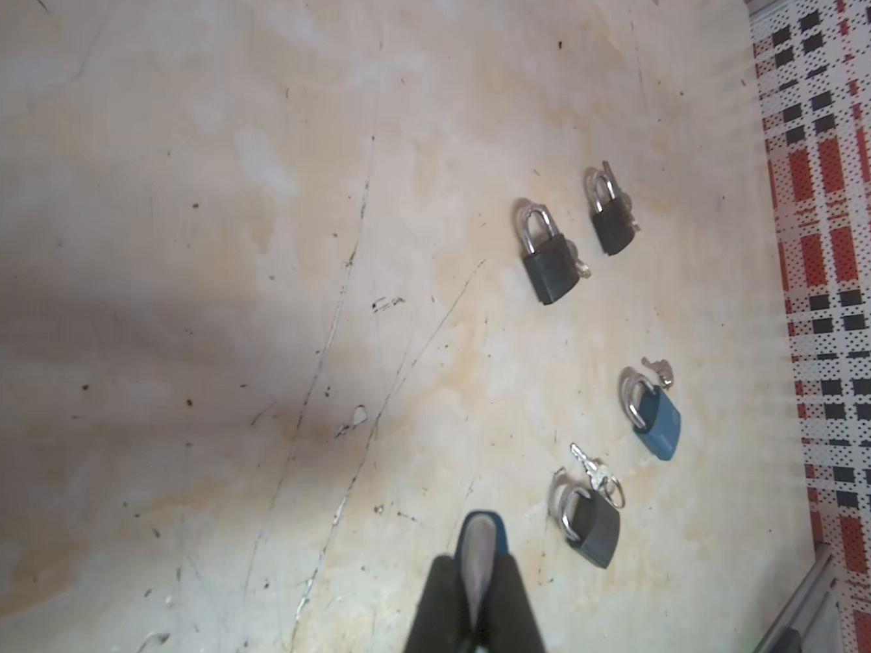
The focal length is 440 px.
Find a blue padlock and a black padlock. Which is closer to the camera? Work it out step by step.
Blue padlock: pixel (651, 411), depth ≈ 30.1 cm
Black padlock: pixel (590, 522), depth ≈ 24.4 cm
Comparison: 24.4 < 30.1
Closer: black padlock
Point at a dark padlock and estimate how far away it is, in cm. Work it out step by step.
Position in the image: (616, 227)
Edge pixels: (591, 177), (625, 246)
Span in pixels = sqrt((625 - 591)^2 + (246 - 177)^2) = 77 px
True span ≈ 4.9 cm
Depth = focal length * true span / span in pixels = 440 * 4.9 / 77 = 28.0 cm
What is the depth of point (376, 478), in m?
0.17
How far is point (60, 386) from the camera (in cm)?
11.7
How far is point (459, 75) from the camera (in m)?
0.23
